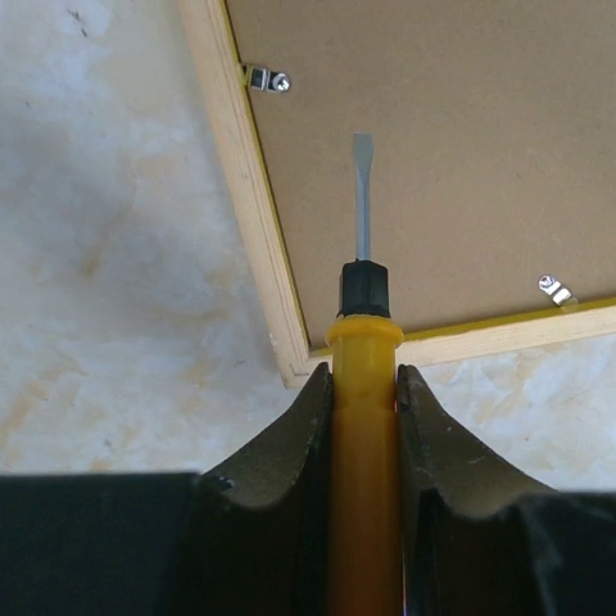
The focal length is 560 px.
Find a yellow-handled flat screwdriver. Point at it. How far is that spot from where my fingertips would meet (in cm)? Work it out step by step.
Where the fingertips would meet: pixel (369, 380), depth ≈ 14.9 cm
Yellow-handled flat screwdriver: pixel (365, 289), depth ≈ 13.8 cm
Ahead = object depth - fingertip depth = 13.8 - 14.9 = -1.1 cm
Right of the fingertips ≈ -0.1 cm
Down from the fingertips ≈ -2.4 cm
Straight-line distance = sqrt(ahead^2 + right^2 + down^2) = sqrt((-1.1)^2 + (-0.1)^2 + (-2.4)^2) = 2.6 cm
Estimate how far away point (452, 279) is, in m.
0.255
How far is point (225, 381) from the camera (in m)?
0.282
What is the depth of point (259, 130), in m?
0.224
